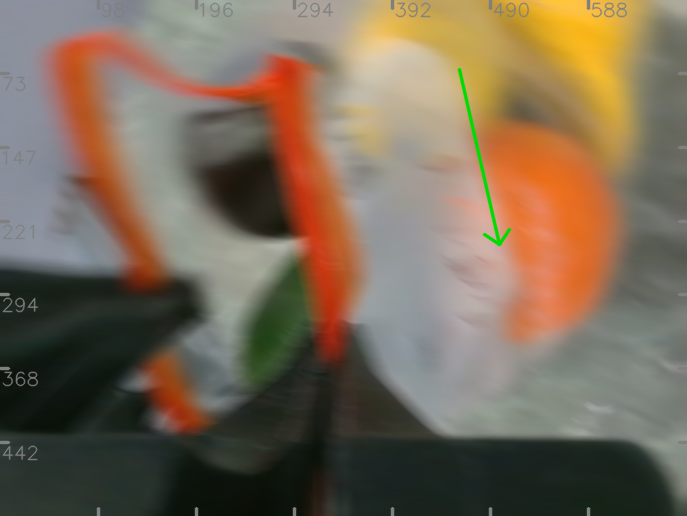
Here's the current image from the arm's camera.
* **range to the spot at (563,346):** 32.1 cm
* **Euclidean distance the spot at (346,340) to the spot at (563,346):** 23.6 cm
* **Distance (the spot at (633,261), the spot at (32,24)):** 51.7 cm
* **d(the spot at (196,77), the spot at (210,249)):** 14.8 cm
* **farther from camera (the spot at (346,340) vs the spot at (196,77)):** The spot at (196,77)
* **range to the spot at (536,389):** 33.6 cm
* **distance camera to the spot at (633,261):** 29.1 cm
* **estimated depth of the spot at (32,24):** 51.0 cm
